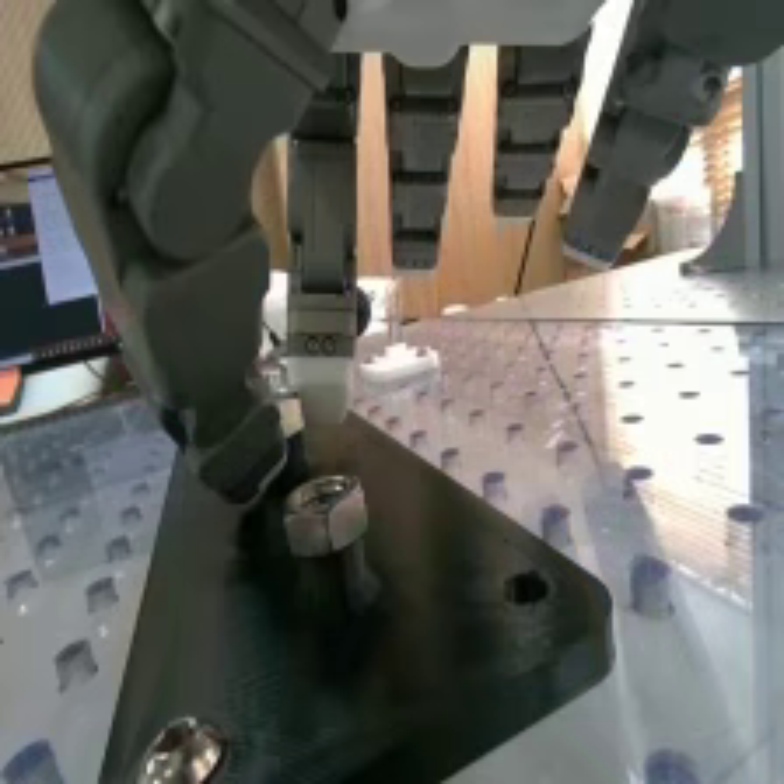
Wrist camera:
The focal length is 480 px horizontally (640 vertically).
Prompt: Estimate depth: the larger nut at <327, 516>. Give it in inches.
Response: 2.9 inches

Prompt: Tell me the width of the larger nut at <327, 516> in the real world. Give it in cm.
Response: 1.3 centimeters

